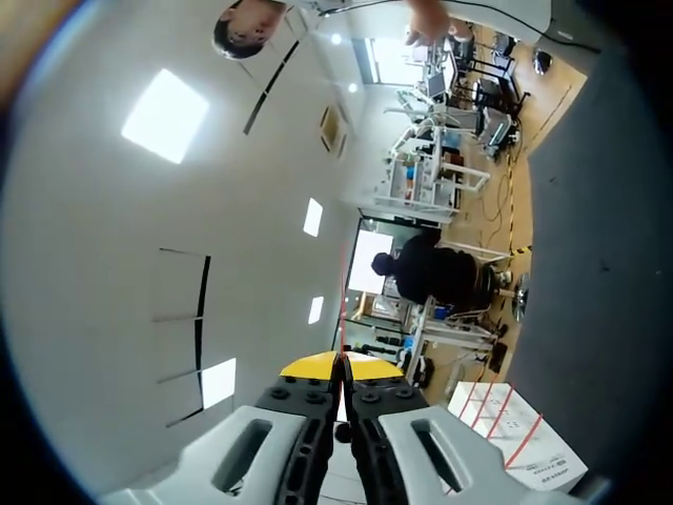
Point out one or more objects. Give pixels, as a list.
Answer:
- thin red tape [343,330]

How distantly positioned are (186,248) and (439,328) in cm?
219.9

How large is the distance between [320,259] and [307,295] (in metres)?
0.753

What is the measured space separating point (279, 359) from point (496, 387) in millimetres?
3853

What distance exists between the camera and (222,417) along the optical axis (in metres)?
2.076

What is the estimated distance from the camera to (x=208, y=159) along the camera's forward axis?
1515mm

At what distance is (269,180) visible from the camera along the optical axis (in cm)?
241.3

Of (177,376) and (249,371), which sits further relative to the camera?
(249,371)

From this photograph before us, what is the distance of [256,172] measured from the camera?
2.155m

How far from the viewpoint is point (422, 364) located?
3.381 metres

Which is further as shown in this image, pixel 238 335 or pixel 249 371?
pixel 249 371

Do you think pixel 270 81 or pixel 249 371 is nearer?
pixel 270 81

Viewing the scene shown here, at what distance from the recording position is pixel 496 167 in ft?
6.516

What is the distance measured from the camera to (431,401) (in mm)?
2664

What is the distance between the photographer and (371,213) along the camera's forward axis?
577.4cm

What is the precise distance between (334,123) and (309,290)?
326.3cm

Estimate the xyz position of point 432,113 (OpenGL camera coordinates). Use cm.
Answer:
(103.9, 165.2, -199.5)

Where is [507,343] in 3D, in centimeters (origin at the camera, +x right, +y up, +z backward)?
(129.3, -67.3, -128.1)
